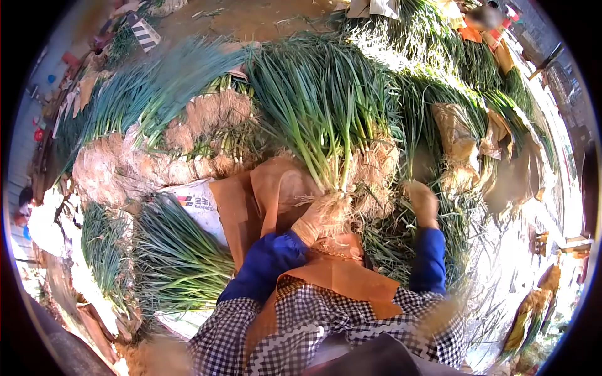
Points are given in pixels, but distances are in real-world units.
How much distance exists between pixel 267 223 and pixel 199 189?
481mm

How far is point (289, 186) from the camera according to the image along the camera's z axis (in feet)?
1.650

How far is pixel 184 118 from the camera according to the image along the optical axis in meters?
0.585

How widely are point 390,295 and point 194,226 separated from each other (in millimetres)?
812

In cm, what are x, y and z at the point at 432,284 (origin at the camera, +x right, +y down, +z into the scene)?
(31.0, 22.7, 34.5)

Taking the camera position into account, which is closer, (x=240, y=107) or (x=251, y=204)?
(x=251, y=204)

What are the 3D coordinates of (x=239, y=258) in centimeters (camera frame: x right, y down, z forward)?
(-18.2, 19.4, 50.8)

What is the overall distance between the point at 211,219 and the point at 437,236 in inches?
33.02

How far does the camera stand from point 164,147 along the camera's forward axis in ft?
2.120

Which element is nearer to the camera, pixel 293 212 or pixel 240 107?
pixel 293 212

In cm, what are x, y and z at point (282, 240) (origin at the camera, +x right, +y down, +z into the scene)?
(-4.7, 11.0, 41.4)

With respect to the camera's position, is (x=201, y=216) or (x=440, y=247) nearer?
(x=440, y=247)

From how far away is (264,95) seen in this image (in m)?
0.667

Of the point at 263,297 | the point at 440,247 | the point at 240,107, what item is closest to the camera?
the point at 263,297

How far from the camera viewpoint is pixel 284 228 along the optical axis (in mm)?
484

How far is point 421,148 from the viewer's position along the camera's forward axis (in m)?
0.858

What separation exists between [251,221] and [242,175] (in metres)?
0.148

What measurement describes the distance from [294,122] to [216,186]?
32.3 cm

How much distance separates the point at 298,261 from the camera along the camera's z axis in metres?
0.415

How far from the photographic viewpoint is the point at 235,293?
1.102 ft

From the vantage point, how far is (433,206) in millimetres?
434

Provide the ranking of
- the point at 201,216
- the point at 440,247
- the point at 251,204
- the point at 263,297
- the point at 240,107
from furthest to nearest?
the point at 201,216
the point at 240,107
the point at 251,204
the point at 440,247
the point at 263,297

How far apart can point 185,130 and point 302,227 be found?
1.867 feet
